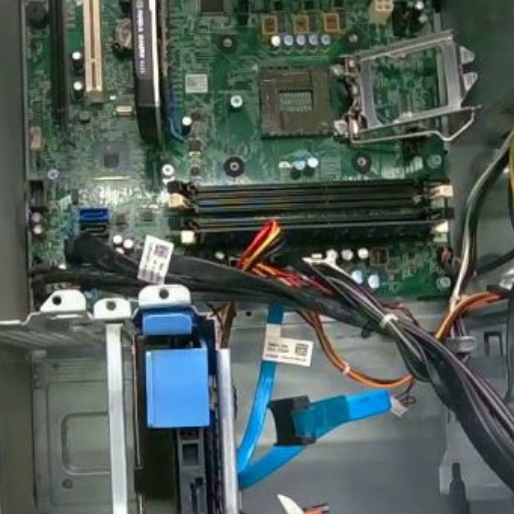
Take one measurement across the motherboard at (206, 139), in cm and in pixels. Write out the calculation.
True size ≈ 24.2 cm
Edge pixels: (27, 139), (443, 139)
Size in the image = 443 − 27 = 416 px
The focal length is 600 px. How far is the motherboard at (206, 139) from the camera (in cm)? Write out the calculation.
Depth = focal length × true size / size in the image = 600 × 24.2 / 416 = 34.9 cm
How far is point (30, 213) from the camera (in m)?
0.338
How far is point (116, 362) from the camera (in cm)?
20.5
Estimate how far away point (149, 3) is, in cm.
28.2
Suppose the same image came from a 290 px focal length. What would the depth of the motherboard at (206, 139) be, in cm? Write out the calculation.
Depth = focal length × true size / size in the image = 290 × 24.2 / 416 = 16.9 cm
